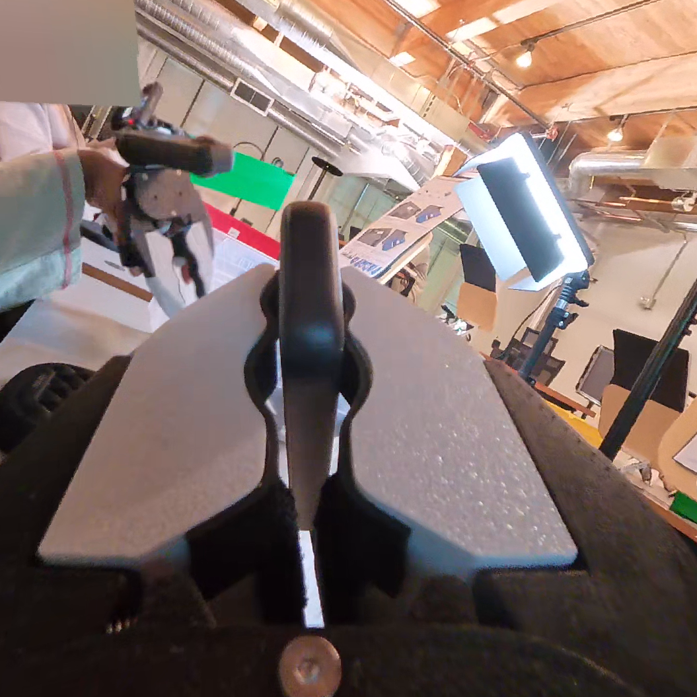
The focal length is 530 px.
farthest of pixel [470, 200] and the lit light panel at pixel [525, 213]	Pixel [470, 200]
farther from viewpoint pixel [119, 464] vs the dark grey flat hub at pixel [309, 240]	The dark grey flat hub at pixel [309, 240]
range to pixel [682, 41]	376.2 cm
